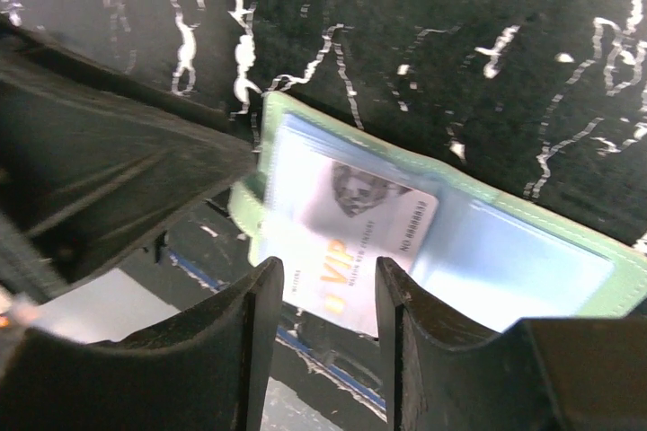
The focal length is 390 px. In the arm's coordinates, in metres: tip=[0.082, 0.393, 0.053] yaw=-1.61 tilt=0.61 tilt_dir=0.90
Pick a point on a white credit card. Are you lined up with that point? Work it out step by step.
White credit card: pixel (350, 217)
Going straight down, the gripper lands at: (354, 236)
Offset right in the image ~ -0.002 m
Offset up in the image ~ 0.009 m
Image right, in the arm's axes = (cos(yaw), sin(yaw)) = (cos(-1.61), sin(-1.61)) = (-0.039, -0.999)
Image up, in the arm's axes = (-sin(yaw), cos(yaw)) = (0.999, -0.039)
Move = offset right * image right + offset up * image up = -0.002 * (-0.039, -0.999) + 0.009 * (0.999, -0.039) = (0.009, 0.002) m
New position = tip + move = (0.082, 0.393) + (0.009, 0.002) = (0.091, 0.395) m
Length of the move = sqrt(0.009**2 + 0.002**2) = 0.009 m
Lined up (within 0.02 m)? 0.009 < 0.02, so yes
